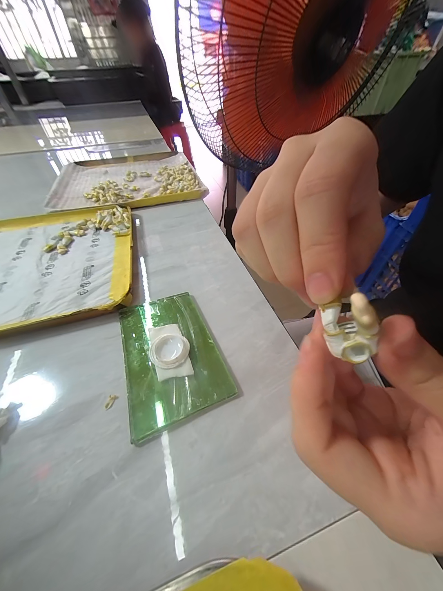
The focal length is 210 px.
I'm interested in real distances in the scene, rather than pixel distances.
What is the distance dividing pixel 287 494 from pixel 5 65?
5.837ft

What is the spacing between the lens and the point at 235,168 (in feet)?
1.877

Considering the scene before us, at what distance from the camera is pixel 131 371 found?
15.2 cm

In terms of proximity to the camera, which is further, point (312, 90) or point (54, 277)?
point (312, 90)

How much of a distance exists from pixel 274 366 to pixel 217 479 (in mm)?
75

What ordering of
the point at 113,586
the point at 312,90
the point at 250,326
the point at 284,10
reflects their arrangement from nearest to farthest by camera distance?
the point at 113,586, the point at 250,326, the point at 284,10, the point at 312,90

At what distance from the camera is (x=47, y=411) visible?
5.50 inches

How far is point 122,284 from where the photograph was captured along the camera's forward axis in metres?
0.216

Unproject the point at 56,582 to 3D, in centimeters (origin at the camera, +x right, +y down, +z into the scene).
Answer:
(-7.1, 12.4, 9.3)

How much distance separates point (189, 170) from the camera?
0.398 meters

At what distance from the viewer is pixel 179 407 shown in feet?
0.445

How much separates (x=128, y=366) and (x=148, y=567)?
9.8cm

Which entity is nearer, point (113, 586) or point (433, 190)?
point (113, 586)

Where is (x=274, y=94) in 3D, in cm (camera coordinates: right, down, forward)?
(9.7, -36.4, 38.9)

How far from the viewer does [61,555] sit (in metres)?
0.098

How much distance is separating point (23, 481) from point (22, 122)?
1636 mm

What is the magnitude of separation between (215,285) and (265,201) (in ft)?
0.433

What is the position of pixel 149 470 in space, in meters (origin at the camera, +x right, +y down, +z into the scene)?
(-0.040, 0.097, 0.118)

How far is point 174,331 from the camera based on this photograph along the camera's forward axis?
17.1 cm

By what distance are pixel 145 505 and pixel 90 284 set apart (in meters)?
0.184

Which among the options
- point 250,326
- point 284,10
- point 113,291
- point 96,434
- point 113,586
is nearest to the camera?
point 113,586

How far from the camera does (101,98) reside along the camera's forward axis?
1159 millimetres

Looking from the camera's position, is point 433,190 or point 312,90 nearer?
point 433,190
